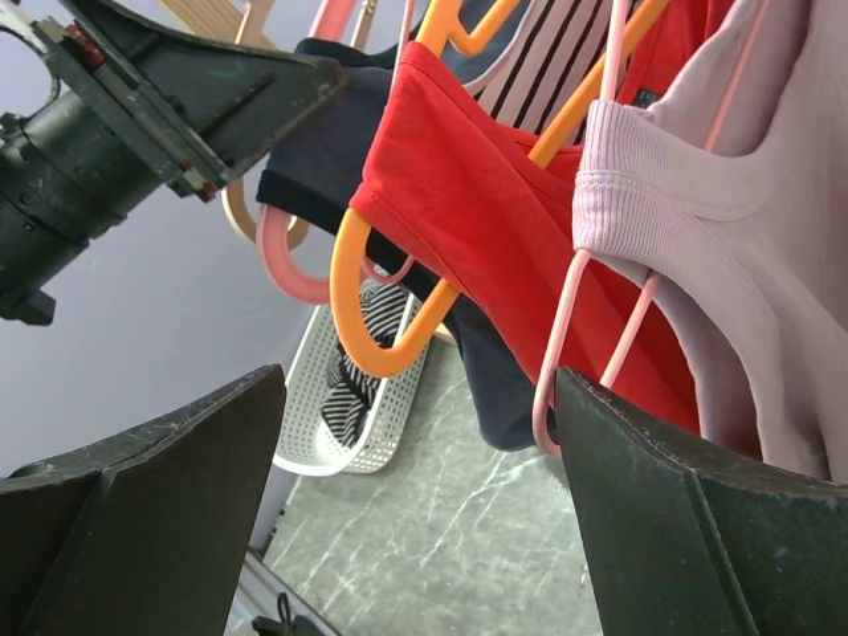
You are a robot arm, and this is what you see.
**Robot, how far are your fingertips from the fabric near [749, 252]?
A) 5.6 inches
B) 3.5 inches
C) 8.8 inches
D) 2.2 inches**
A

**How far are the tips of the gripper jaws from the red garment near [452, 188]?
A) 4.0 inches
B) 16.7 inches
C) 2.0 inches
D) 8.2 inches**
A

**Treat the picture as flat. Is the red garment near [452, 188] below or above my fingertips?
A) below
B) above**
B

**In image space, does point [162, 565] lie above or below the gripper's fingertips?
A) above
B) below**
B

